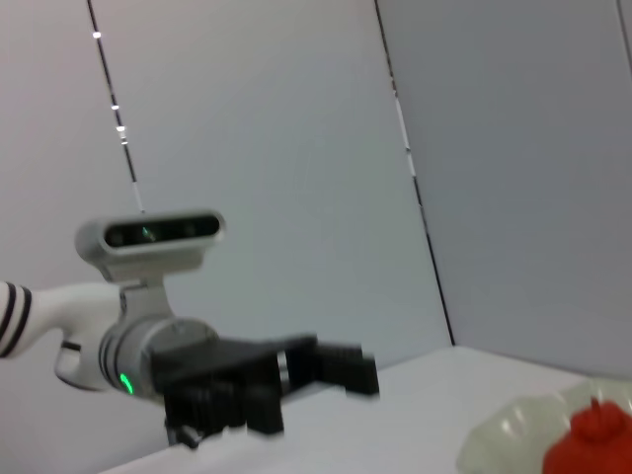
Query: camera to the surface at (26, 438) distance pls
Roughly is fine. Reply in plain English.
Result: Depth: 0.78 m.
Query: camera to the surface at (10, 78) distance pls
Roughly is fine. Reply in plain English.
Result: Depth: 0.78 m.
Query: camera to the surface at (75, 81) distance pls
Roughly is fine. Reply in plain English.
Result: Depth: 0.80 m.
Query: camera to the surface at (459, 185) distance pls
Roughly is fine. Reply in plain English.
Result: Depth: 0.84 m.
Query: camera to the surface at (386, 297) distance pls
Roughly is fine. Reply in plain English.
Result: Depth: 0.93 m.
